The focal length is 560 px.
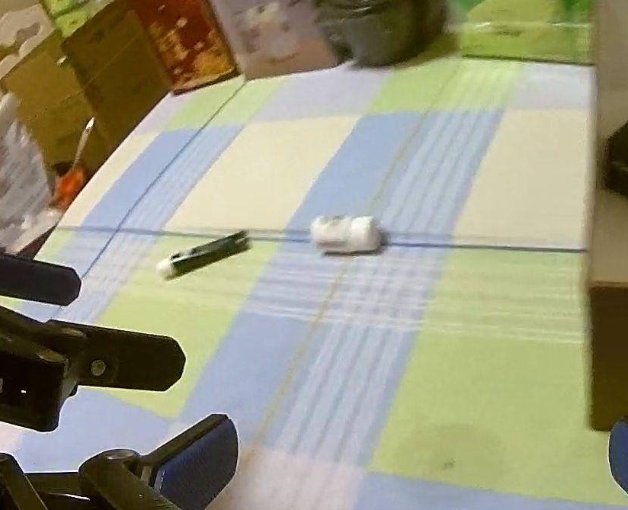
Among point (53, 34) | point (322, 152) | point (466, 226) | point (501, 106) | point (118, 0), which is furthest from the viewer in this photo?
point (53, 34)

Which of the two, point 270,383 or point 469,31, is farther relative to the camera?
point 469,31

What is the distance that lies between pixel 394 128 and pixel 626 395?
36.3 centimetres

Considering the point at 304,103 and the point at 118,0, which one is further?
the point at 118,0

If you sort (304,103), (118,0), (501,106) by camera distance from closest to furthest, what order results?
(501,106), (304,103), (118,0)

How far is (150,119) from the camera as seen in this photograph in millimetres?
770

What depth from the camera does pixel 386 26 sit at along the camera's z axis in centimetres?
58.4

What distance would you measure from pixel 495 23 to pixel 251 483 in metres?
0.478

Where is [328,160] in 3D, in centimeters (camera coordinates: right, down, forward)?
(1.3, -8.9, 53.4)

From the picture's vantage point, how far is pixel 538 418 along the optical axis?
0.282 metres

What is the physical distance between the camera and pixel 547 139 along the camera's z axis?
443 millimetres

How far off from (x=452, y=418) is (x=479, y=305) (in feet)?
0.272

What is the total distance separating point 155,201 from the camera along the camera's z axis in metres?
0.604

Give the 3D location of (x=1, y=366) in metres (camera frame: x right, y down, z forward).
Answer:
(-0.078, 0.025, 0.124)

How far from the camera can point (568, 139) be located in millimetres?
435

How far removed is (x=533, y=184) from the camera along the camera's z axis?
413 millimetres

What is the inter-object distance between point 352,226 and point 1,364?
0.322m

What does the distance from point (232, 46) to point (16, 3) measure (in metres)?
1.506

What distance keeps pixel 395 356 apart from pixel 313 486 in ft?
0.318

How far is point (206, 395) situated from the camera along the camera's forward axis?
1.257 feet

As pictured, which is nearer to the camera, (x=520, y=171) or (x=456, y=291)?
(x=456, y=291)

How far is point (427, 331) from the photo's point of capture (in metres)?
0.354

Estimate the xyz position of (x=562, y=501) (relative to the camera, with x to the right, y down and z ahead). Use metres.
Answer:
(0.118, 0.122, 0.243)
